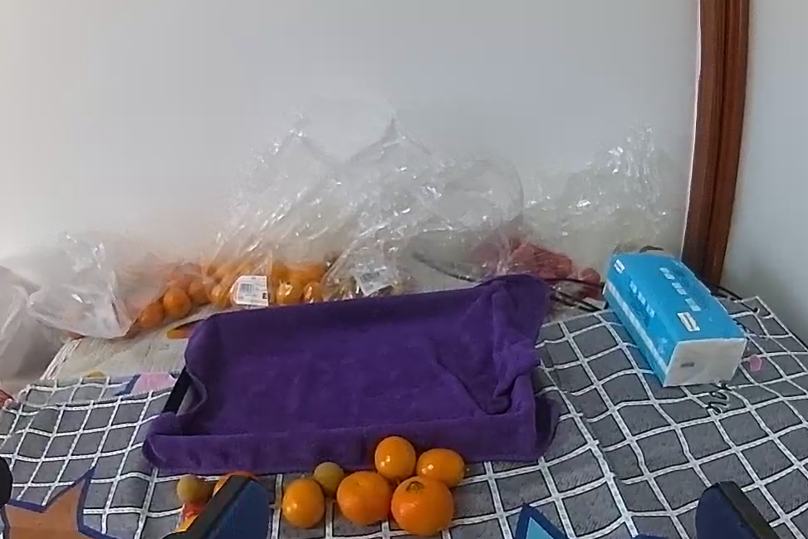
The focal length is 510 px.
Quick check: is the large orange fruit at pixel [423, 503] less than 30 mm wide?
no
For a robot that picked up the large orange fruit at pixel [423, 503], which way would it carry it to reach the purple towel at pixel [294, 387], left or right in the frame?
left
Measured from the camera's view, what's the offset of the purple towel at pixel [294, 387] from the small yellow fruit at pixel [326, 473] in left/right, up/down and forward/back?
left: 64 mm, up: 55 mm, forward: 105 mm
